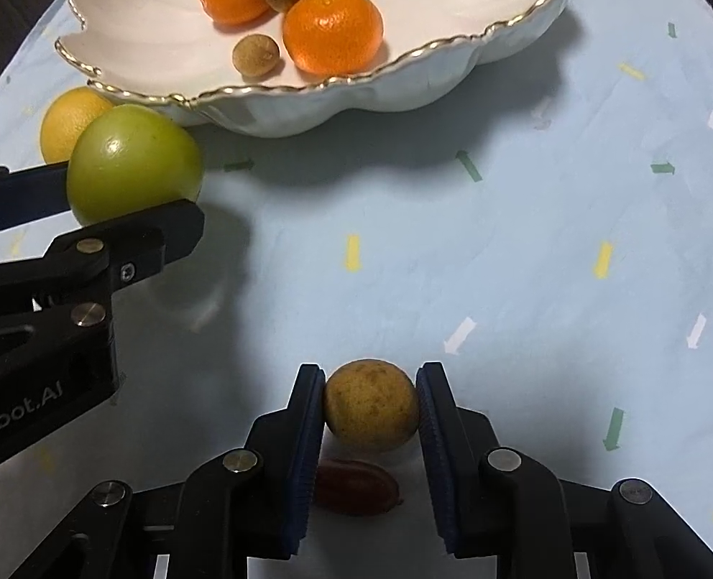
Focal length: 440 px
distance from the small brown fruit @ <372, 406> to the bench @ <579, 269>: 9.8 centimeters
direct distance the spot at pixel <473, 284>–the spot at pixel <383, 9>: 16.2 centimeters
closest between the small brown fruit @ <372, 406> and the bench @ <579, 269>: the small brown fruit
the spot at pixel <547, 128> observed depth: 17.2 centimeters
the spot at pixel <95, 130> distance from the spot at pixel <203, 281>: 7.7 centimeters
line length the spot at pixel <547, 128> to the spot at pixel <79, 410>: 19.4 centimeters
